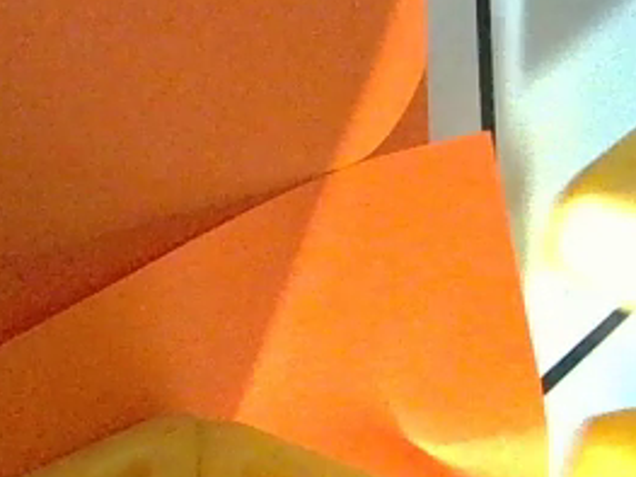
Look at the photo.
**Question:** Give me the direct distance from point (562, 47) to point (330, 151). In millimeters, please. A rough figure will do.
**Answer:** 65

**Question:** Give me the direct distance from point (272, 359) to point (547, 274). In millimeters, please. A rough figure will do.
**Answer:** 74

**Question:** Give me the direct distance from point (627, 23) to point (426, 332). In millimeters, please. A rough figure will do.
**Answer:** 89

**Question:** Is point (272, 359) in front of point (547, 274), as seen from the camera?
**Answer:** yes

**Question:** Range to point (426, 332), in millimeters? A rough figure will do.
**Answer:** 117

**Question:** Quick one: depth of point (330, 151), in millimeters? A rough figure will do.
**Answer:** 108

